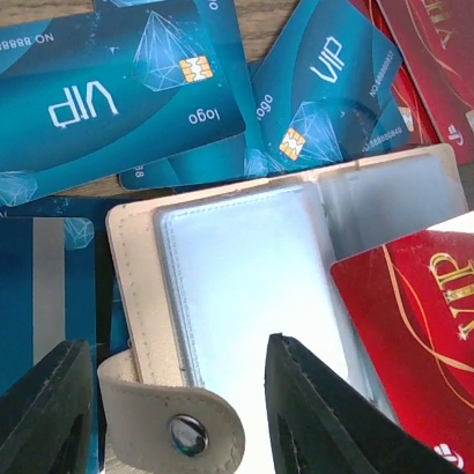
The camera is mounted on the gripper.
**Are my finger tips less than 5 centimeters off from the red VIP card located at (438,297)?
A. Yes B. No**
B

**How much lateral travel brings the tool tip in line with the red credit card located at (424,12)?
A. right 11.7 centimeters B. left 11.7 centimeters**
A

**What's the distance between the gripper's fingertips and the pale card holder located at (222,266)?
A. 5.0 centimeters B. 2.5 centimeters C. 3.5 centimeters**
A

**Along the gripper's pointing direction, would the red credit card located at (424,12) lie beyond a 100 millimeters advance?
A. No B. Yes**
B

